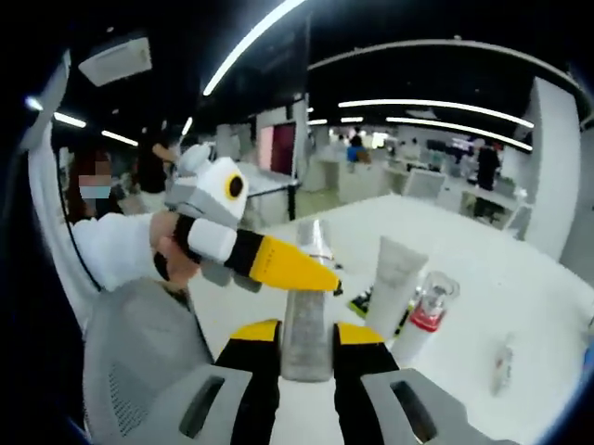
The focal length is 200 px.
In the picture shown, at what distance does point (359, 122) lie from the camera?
161.48 inches

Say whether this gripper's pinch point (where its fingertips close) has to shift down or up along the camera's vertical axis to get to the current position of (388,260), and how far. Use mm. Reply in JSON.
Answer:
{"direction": "up", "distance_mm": 25}

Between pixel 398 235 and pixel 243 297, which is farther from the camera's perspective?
pixel 398 235

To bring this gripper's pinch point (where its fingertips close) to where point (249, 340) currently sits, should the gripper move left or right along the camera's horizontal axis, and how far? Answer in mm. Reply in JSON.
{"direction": "left", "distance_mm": 40}

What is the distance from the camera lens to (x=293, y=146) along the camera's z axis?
0.68 metres

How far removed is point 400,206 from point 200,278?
3.052 ft

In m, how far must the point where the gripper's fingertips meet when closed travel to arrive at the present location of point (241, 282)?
0.06

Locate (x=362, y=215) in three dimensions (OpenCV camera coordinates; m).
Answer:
(0.223, -0.066, 0.797)

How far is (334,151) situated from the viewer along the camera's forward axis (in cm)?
329.7

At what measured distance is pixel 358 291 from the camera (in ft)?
1.28

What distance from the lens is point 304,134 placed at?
13.041ft

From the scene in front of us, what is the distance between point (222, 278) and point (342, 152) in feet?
11.10

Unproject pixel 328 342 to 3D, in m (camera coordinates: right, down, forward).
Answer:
(0.010, 0.057, 0.089)

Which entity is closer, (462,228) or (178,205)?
(178,205)

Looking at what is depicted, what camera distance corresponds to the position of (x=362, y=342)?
0.266 ft

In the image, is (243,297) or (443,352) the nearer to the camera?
(443,352)

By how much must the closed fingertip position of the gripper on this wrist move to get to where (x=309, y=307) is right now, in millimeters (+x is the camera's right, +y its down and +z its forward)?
(-11, -13, -24)

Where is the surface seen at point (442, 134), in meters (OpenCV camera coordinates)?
(2.853, -2.069, 3.116)

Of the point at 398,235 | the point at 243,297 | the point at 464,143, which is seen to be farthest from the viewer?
the point at 464,143

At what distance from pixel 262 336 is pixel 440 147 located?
4595 mm

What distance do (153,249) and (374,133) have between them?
4.83 metres

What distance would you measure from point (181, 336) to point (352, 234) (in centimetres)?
55.6

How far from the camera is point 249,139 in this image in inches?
155.03

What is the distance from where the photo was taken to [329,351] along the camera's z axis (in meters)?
0.09

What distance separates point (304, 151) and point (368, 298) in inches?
158.20

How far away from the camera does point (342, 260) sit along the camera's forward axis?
0.50 meters

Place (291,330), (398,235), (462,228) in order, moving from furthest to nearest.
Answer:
(462,228) → (398,235) → (291,330)
